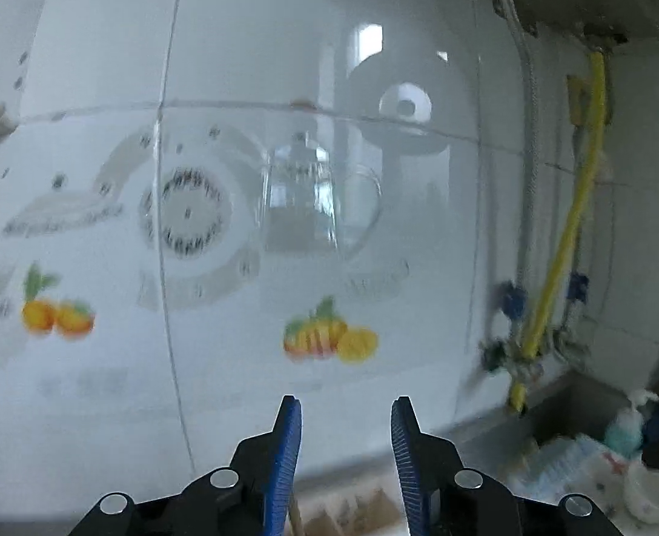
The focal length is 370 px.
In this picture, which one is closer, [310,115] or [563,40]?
[310,115]

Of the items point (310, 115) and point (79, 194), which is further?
point (310, 115)

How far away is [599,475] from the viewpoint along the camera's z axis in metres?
0.396

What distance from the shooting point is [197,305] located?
0.286 metres

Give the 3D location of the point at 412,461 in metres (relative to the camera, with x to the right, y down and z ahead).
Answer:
(0.020, 0.047, 0.081)

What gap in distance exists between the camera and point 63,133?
217mm

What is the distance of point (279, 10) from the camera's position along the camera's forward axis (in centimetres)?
27.2

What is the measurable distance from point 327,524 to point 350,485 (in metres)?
0.047

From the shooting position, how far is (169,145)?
0.844ft

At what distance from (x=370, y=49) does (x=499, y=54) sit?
0.201 metres

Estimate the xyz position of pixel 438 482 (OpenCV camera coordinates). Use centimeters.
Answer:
(2.5, 4.8, 7.2)

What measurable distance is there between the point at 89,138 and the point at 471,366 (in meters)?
0.476

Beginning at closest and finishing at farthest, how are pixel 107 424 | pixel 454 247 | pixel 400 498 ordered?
pixel 107 424, pixel 400 498, pixel 454 247

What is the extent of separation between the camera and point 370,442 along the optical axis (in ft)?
1.269

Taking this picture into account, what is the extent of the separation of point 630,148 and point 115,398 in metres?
0.774

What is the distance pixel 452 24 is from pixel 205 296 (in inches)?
15.56

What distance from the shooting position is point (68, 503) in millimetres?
243

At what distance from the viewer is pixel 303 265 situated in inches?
12.66

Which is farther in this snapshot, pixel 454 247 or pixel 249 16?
pixel 454 247

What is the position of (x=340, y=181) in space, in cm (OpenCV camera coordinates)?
(0.9, -7.7, 32.5)

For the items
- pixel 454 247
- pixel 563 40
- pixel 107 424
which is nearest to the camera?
pixel 107 424

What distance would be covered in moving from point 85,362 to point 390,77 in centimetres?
37.1

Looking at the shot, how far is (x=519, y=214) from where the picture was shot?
0.438 m
